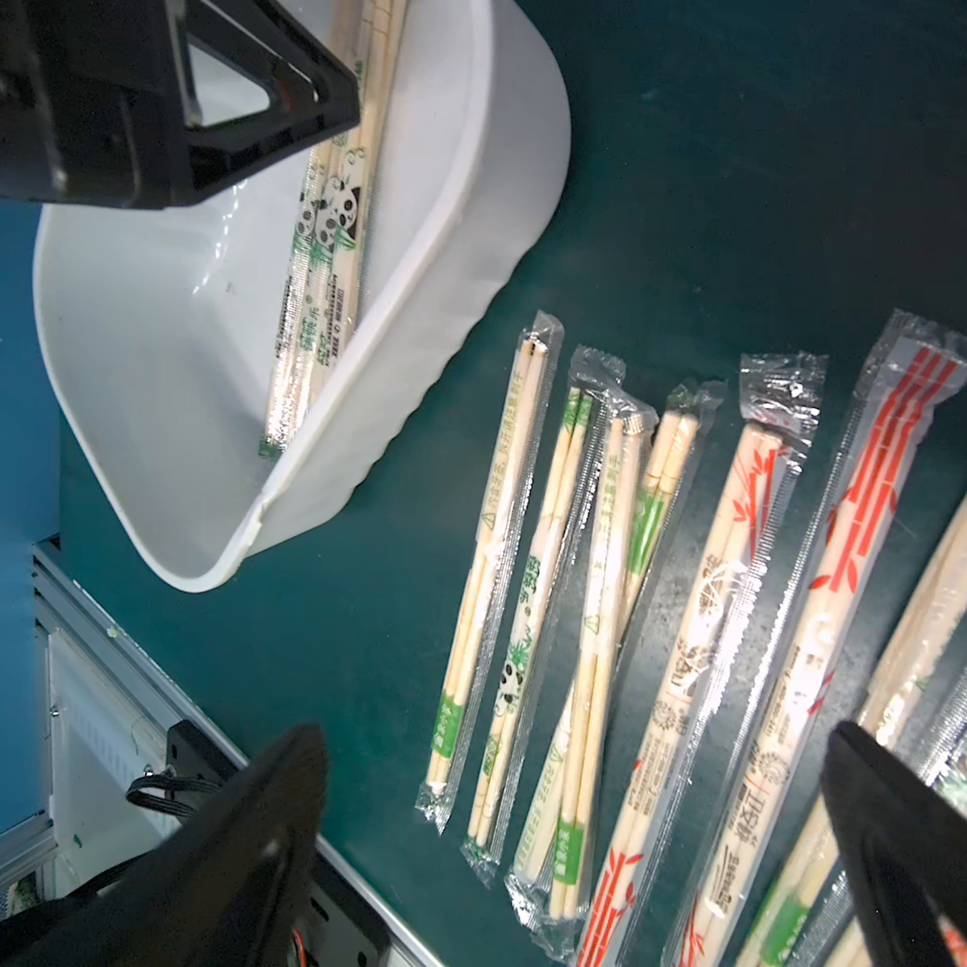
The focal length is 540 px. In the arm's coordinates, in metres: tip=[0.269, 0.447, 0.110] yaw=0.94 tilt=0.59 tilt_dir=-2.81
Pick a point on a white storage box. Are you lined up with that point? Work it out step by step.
White storage box: pixel (157, 287)
Going straight down, the gripper lands at: (704, 591)
Error right in the picture ≈ -0.254 m
Error up in the picture ≈ 0.102 m
Picture right, in the arm's axes = (cos(yaw), sin(yaw)) = (cos(0.94), sin(0.94)) = (0.590, 0.808)
Picture up, in the arm's axes = (-sin(yaw), cos(yaw)) = (-0.808, 0.590)
Move = error right × picture right + error up × picture up = -0.254 × (0.590, 0.808) + 0.102 × (-0.808, 0.590) = (-0.232, -0.145) m
New position = tip + move = (0.269, 0.447) + (-0.232, -0.145) = (0.037, 0.302) m
Length of the move = √((-0.232)² + (-0.145)²) = 0.274 m
Lined up (within 0.02 m)? 0.274 ≥ 0.02, so no
